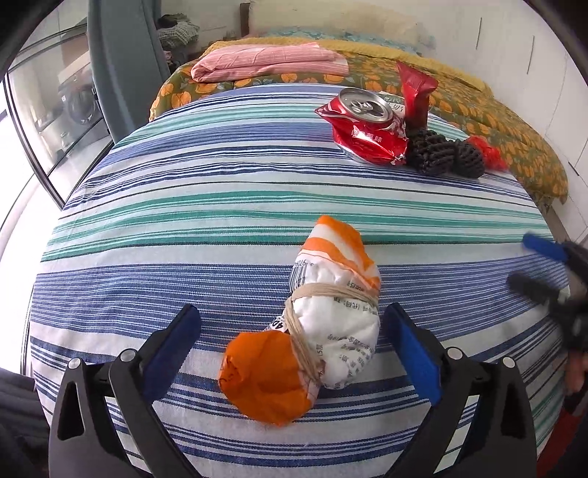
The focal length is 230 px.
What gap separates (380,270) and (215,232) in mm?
111

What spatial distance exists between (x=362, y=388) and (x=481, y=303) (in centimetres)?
10.5

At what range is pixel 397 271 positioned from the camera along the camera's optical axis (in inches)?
5.14

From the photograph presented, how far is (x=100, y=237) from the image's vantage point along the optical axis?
144 millimetres

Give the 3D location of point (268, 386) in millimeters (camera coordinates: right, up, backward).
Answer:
(-9, -53, -73)

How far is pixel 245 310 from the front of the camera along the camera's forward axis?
116mm

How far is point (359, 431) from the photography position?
3.07 inches

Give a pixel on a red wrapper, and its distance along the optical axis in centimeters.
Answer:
[415,92], 15.0 centimeters

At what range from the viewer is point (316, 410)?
0.086 m

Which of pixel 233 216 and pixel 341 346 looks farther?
pixel 233 216

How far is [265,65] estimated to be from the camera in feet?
1.221

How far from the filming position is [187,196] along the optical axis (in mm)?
168

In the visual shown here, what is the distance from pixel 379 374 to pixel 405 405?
2.5cm

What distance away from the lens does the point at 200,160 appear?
0.200 m

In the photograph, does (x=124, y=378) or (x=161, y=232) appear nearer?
(x=124, y=378)

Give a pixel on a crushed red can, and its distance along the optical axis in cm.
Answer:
(364, 118), 16.3 cm

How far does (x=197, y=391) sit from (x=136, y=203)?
166 mm

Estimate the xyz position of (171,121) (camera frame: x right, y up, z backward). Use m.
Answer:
(-0.185, 0.190, -0.268)

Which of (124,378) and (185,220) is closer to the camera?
(124,378)

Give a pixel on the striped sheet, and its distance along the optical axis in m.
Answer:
(184, 206), 0.162 m
